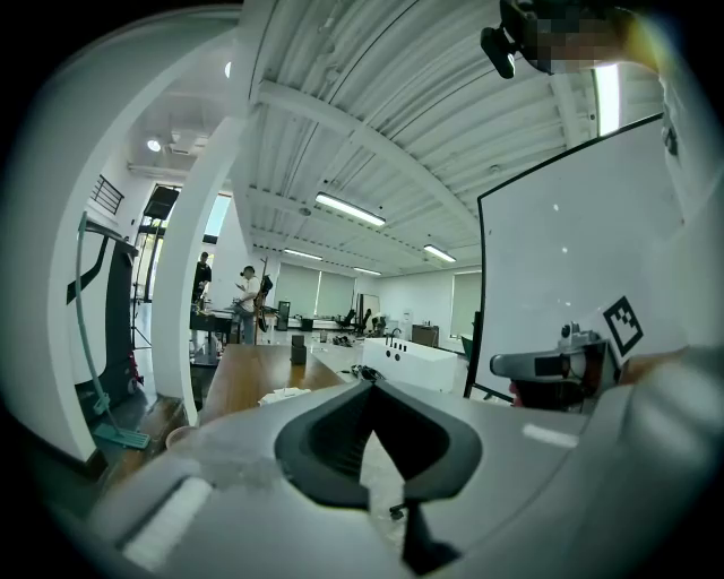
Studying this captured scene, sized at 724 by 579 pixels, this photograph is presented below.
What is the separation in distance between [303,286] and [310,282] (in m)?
0.281

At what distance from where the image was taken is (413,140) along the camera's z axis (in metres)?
1.435

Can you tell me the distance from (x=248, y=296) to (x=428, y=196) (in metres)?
3.280

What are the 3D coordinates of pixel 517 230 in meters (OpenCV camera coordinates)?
(0.591, -0.248, 0.516)

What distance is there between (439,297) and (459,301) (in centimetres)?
61.1

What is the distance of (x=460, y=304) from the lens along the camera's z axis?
15.129 feet

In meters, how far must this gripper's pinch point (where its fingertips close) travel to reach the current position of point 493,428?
0.076

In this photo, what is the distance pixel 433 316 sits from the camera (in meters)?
4.989

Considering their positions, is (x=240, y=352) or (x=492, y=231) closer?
(x=492, y=231)

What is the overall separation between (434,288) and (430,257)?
1052 millimetres

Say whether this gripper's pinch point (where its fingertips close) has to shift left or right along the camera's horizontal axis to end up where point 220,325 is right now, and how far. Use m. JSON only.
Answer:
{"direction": "left", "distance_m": 1.432}

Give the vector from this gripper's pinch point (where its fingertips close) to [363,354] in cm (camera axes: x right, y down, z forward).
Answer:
(-5.7, 104.2, 283.1)

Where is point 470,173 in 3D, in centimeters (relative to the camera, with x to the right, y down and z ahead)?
(129.8, -150.6, 168.7)

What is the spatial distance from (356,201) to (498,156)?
7.011 feet

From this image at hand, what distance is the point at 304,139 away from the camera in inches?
59.16

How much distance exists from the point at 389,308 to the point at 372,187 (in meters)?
4.372

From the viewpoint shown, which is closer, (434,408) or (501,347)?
(434,408)

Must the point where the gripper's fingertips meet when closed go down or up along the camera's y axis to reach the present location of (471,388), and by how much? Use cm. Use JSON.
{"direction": "down", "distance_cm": 36.9}

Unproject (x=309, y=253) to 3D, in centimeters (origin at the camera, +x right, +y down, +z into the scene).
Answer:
(-173.6, -120.3, 497.7)

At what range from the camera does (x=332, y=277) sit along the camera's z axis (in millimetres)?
5658

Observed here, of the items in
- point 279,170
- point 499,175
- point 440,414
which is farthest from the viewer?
point 279,170

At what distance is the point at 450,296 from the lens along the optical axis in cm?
473.2

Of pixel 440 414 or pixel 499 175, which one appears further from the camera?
pixel 499 175

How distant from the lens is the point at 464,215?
235.4 cm

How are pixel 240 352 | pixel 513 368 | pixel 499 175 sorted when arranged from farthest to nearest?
pixel 499 175, pixel 240 352, pixel 513 368

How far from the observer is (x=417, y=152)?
5.148ft

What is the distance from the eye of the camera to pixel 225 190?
4.712 m
